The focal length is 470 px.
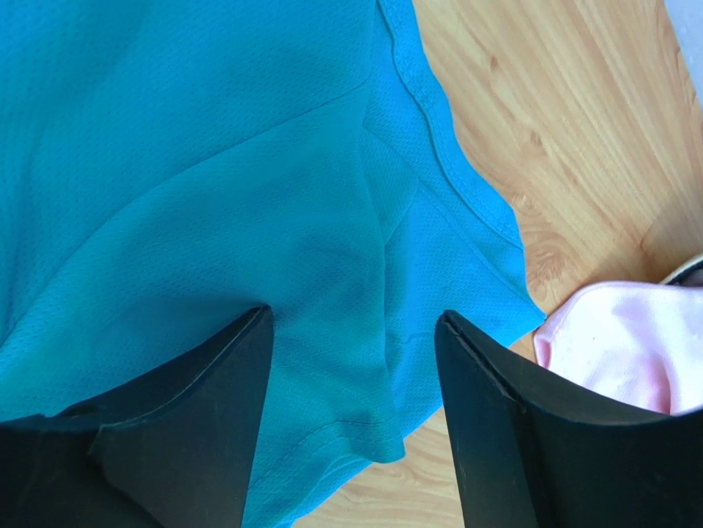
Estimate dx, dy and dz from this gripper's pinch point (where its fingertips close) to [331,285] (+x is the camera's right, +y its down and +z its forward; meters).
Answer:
(-0.007, -0.009, 0.010)

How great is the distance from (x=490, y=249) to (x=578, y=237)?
0.083 meters

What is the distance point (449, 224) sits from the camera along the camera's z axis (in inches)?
7.24

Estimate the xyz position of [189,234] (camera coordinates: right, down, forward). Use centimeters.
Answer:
(-4.6, -0.8, 13.3)

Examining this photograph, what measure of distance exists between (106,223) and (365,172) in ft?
0.261

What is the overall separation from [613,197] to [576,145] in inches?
2.09

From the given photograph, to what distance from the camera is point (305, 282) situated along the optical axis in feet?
0.512

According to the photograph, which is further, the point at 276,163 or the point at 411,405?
the point at 411,405

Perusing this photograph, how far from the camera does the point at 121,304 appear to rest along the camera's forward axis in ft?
0.422

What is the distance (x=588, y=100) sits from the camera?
221mm

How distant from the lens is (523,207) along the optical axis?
21.7 cm

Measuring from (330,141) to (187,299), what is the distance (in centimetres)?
6.4

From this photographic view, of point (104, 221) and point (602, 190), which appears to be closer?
point (104, 221)

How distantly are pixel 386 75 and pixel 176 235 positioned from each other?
0.273ft

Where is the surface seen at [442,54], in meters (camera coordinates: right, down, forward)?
(0.032, -0.074, 0.166)

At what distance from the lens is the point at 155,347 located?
137 mm

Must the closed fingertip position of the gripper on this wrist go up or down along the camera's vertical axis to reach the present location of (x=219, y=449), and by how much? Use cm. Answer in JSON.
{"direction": "down", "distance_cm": 2.1}

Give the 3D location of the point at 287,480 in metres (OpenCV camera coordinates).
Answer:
(-0.023, 0.079, 0.172)

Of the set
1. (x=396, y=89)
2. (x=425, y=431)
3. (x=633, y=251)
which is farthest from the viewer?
(x=633, y=251)

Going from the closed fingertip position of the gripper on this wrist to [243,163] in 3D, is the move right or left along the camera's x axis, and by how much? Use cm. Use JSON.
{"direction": "left", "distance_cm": 3.1}

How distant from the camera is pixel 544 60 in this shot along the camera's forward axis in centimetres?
19.6

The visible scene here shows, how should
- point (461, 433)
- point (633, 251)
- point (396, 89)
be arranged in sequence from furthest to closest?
1. point (633, 251)
2. point (396, 89)
3. point (461, 433)

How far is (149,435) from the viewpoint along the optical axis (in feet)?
0.210

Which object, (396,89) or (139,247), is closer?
(139,247)

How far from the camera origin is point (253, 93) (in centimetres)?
12.9

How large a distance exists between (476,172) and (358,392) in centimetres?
9.6

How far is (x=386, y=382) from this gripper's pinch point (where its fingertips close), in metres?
0.043
